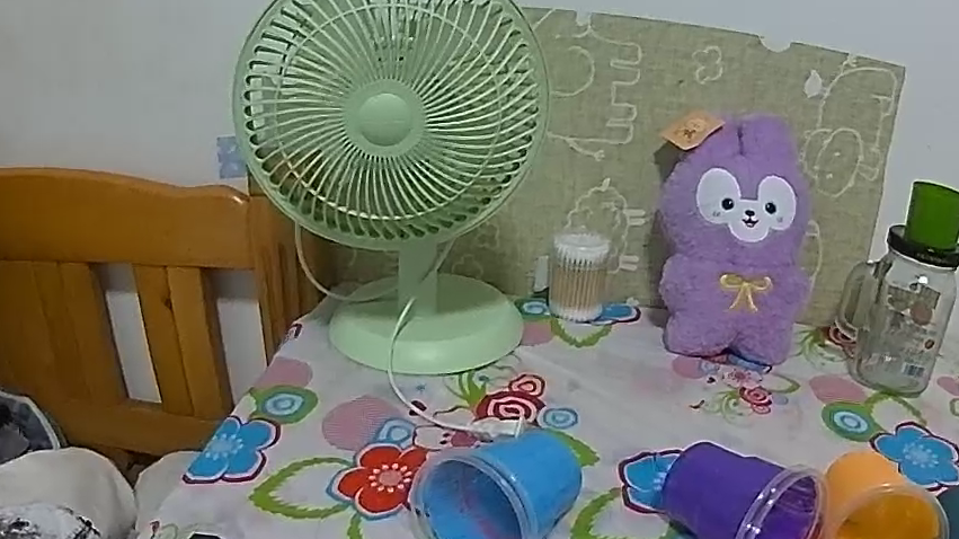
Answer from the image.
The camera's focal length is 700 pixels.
Q: Suppose the image were accidentally flipped horizontally. Would the purple cup at (738, 510) then show up to the right or left of the green desk fan?
A: left
Q: If I pad the canvas so the purple cup at (738, 510) ends up centred, which side needs no padding, right or left?
A: left
Q: To slide the purple plush toy away from the centre of the photo, which side of it should I push, right or left?
A: left
Q: If this image were a map with north pointing up, which of the cotton-swab jar or the green desk fan would lie further north?
A: the green desk fan
Q: Is a rightward sweep from the image centre the one that risks meeting the purple plush toy?
A: yes
Q: If the image were spun a whole turn in its own plane, would the cotton-swab jar lie to the right or left of the green desk fan?
A: right
